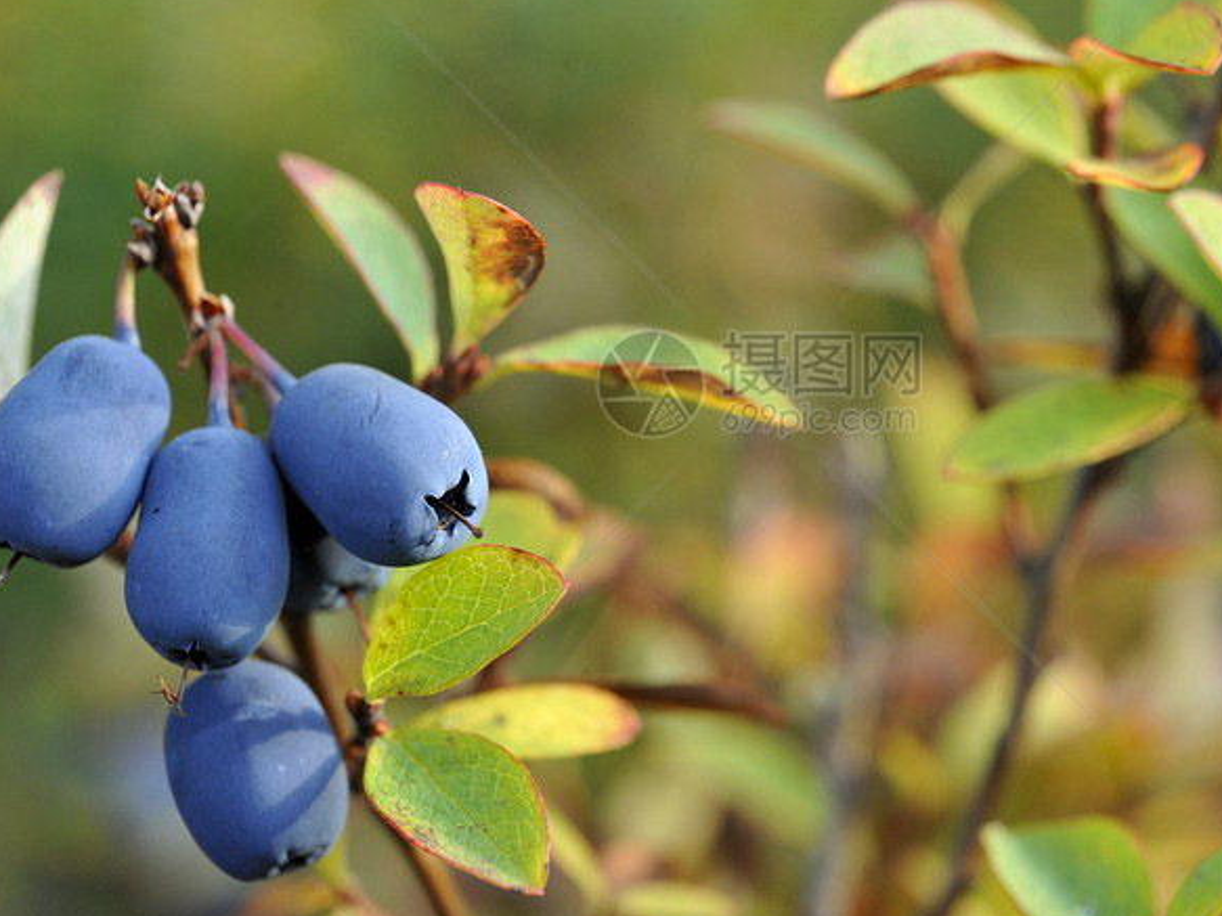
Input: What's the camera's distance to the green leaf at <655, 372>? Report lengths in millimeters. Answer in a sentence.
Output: The estimated depth of the green leaf at <655, 372> from the camera is 127 mm.
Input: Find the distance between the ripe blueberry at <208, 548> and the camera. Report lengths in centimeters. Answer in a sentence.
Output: The range from the camera to the ripe blueberry at <208, 548> is 11.3 cm.
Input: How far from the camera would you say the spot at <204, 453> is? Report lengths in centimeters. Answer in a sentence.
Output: The estimated depth of the spot at <204, 453> from the camera is 11.6 cm.
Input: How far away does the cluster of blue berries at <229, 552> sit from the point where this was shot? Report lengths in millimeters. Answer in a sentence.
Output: The z-distance from the camera to the cluster of blue berries at <229, 552> is 114 mm.
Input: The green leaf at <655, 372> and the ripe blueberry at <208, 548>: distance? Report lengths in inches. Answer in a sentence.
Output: Going straight from the green leaf at <655, 372> to the ripe blueberry at <208, 548> covers 1.1 in.
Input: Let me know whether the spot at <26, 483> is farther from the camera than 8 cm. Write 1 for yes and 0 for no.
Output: 1
